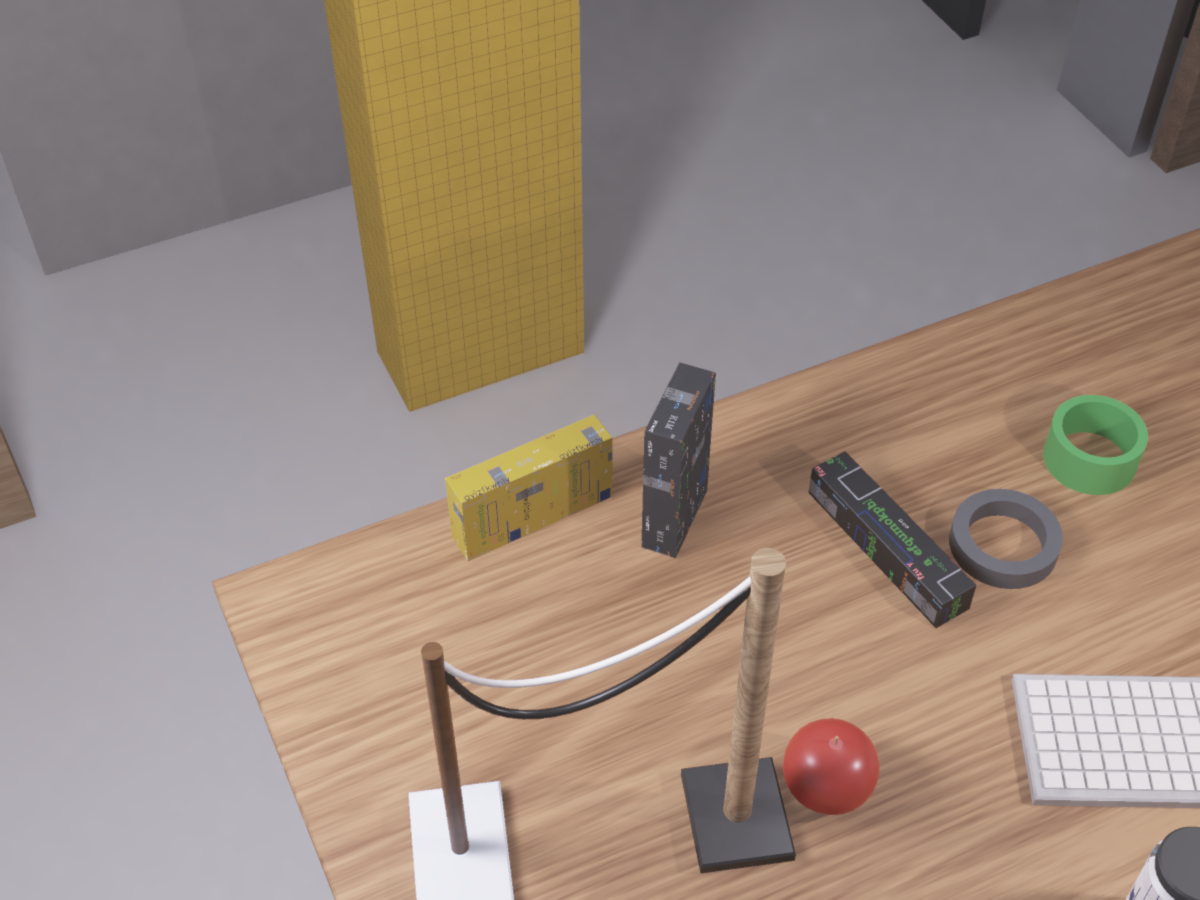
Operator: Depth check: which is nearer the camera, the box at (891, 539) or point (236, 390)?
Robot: box at (891, 539)
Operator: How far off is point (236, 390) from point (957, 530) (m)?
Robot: 1.79
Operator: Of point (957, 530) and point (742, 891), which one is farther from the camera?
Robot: point (957, 530)
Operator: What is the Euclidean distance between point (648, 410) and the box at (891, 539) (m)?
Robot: 1.46
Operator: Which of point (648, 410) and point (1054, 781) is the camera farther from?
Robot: point (648, 410)
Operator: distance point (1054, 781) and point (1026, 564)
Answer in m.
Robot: 0.23
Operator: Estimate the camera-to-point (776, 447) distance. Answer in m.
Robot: 1.71
